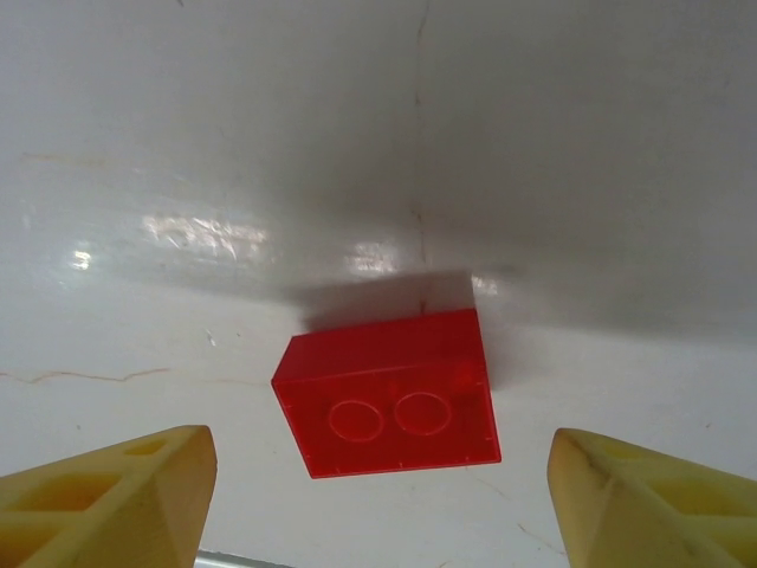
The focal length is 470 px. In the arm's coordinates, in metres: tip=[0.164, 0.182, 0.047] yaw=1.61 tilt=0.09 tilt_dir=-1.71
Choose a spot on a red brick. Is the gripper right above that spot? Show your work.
Red brick: at (390, 408)
Spot straight below the gripper: (387, 408)
Gap right in the picture ≈ 0.001 m
Gap up in the picture ≈ 0.000 m
Picture right, in the arm's axes = (cos(yaw), sin(yaw)) = (cos(1.61), sin(1.61)) = (-0.039, 0.999)
Picture up, in the arm's axes = (-sin(yaw), cos(yaw)) = (-0.999, -0.039)
Move = gap right × picture right + gap up × picture up = 0.001 × (-0.039, 0.999) + 0.000 × (-0.999, -0.039) = (0.000, 0.001) m
New position = tip + move = (0.164, 0.182) + (0.000, 0.001) = (0.164, 0.183) m
Distance to move = √(0.000² + 0.001²) = 0.001 m
Lined up (within 0.02 m)? 0.001 < 0.02, so yes
